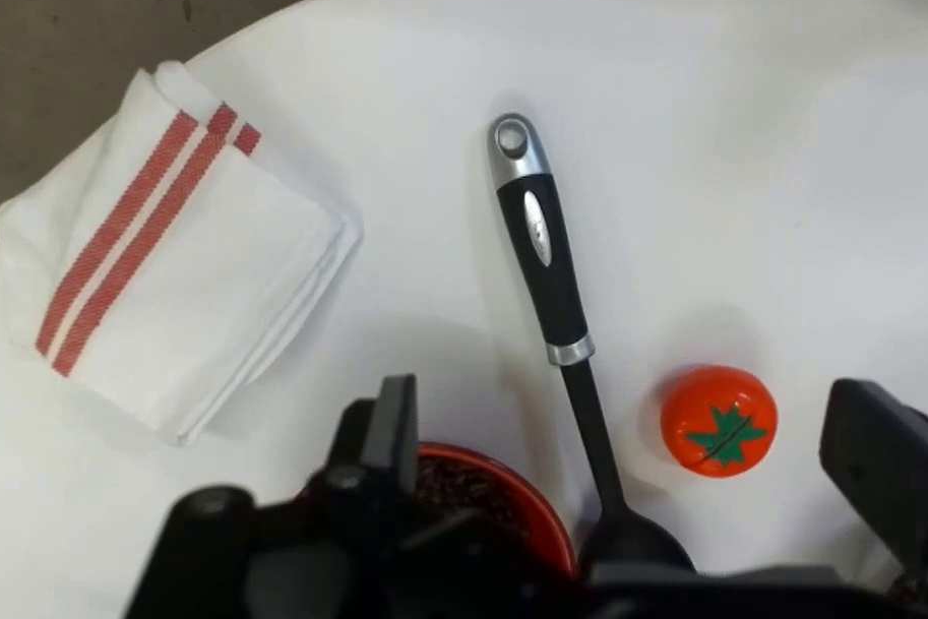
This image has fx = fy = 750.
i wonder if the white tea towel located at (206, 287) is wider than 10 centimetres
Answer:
yes
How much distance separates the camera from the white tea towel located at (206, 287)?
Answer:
367 millimetres
